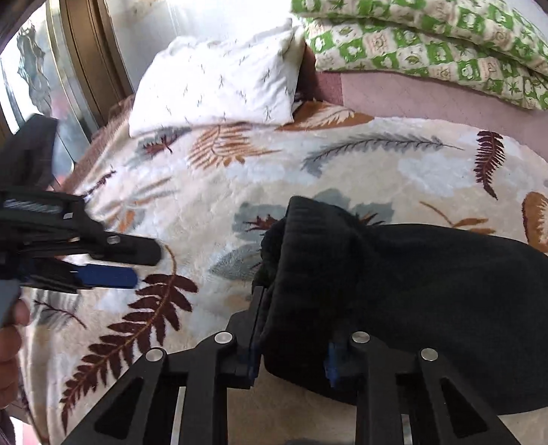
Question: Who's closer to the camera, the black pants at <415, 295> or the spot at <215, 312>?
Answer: The black pants at <415, 295>.

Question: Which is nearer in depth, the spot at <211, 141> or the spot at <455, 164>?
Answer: The spot at <455, 164>.

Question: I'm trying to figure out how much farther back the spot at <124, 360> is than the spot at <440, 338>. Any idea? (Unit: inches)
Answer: 1.5 in.

